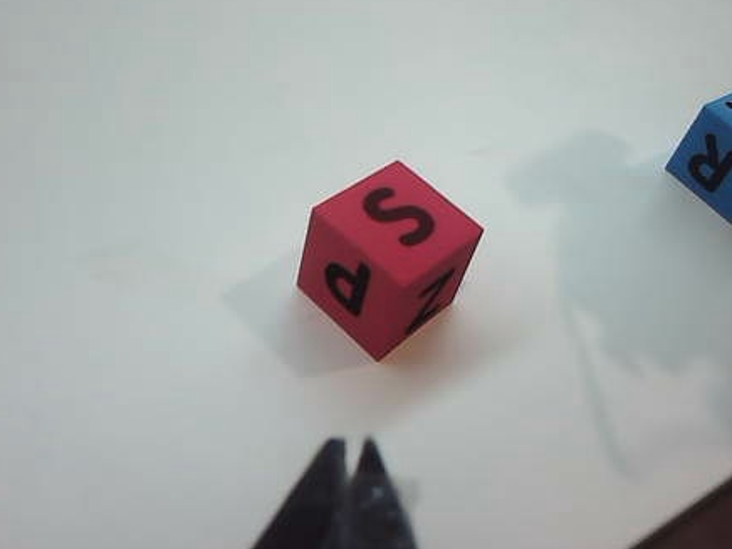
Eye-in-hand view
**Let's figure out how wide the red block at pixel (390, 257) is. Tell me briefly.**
Width-wise, the red block at pixel (390, 257) comes in at 7.2 cm.

